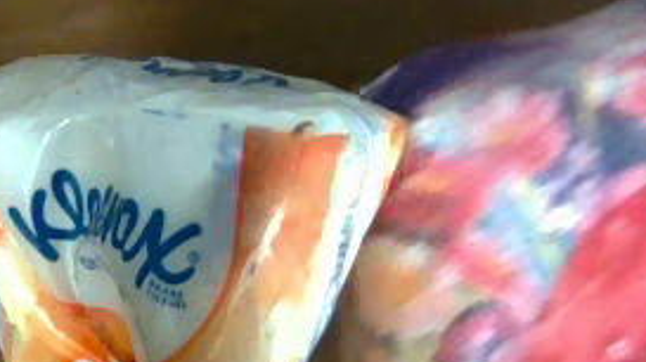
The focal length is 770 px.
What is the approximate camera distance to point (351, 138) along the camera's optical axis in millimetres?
75

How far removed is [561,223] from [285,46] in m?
0.066

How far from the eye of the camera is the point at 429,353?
0.097 meters

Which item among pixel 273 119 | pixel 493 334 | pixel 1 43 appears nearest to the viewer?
pixel 273 119

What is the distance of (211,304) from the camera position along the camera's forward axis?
73 millimetres

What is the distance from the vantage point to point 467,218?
9.2 centimetres

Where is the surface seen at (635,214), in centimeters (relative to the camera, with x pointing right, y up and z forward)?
(3.5, -0.4, 9.4)

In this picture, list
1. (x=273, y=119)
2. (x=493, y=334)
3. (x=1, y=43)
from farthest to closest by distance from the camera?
(x=1, y=43) > (x=493, y=334) > (x=273, y=119)

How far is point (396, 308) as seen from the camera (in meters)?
0.097

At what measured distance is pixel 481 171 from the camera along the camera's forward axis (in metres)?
0.091

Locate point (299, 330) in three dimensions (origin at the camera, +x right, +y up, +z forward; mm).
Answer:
(-3, -14, 75)

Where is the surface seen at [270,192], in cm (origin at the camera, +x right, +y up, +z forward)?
(-0.5, -0.1, 7.2)

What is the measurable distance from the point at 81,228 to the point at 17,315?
0.020 m

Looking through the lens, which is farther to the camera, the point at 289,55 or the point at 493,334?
the point at 289,55

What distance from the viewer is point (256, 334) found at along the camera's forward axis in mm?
74

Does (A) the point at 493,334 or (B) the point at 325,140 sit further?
(A) the point at 493,334

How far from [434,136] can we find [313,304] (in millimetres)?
27

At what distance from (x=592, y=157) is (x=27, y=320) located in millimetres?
70

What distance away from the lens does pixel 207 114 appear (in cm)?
7.3

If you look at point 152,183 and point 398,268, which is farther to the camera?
point 398,268

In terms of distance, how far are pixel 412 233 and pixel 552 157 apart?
0.018 metres

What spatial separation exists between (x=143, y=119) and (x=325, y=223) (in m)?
0.021

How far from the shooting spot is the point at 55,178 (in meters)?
0.081
